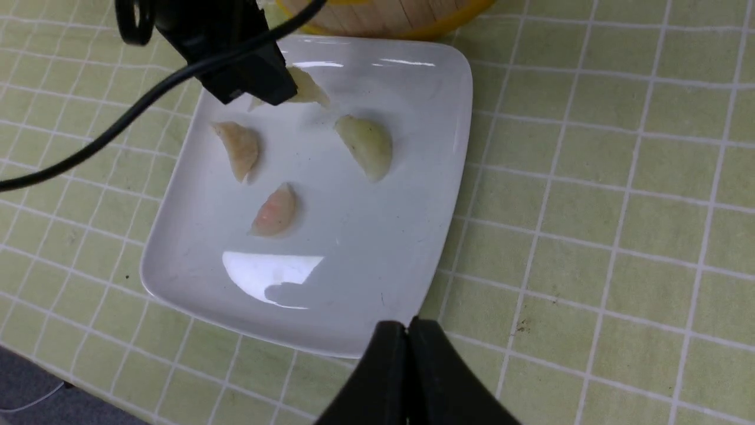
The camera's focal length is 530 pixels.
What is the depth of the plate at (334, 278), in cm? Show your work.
True span ≈ 23.5 cm
Edges: (265, 340), (356, 39)
Span in pixels = √((356 - 265)² + (340 - 39)²) = 314 px
Distance from the camera = focal length · true span / span in pixels = 530 · 23.5 / 314 = 39.7 cm
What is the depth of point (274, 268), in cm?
40.0
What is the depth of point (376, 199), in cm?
38.9
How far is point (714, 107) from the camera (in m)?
0.335
